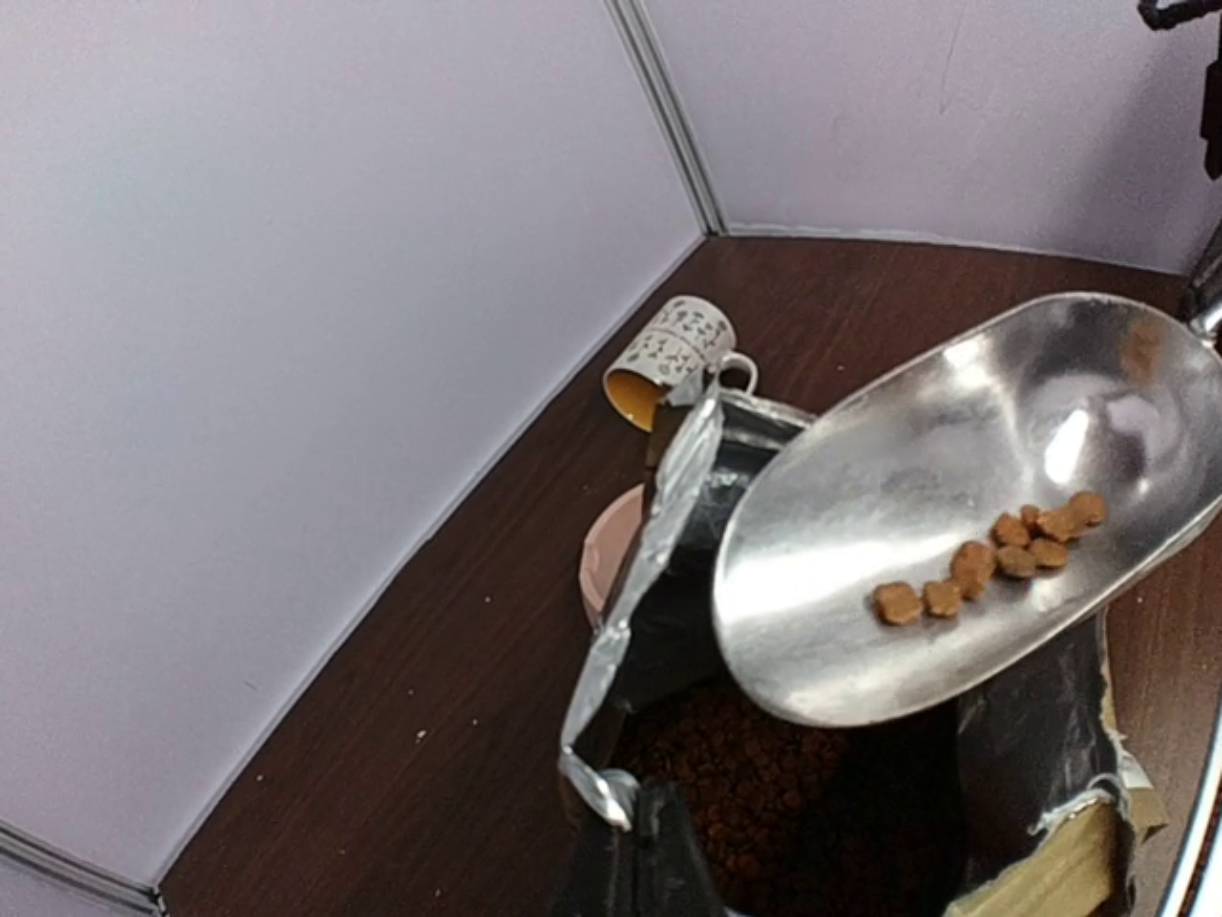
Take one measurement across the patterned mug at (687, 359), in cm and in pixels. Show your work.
Physical size ≈ 13.9 cm
Edges: (614, 405), (733, 332)
Apparent size = sqrt((733 - 614)^2 + (405 - 332)^2) = 140 px
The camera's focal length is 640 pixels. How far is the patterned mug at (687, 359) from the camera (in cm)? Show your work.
Depth = focal length * physical size / apparent size = 640 * 13.9 / 140 = 63.5 cm
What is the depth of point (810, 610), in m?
0.112
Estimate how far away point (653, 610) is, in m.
0.115
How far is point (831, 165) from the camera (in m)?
0.751
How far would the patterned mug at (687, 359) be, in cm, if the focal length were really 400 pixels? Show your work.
Depth = focal length * physical size / apparent size = 400 * 13.9 / 140 = 39.7 cm
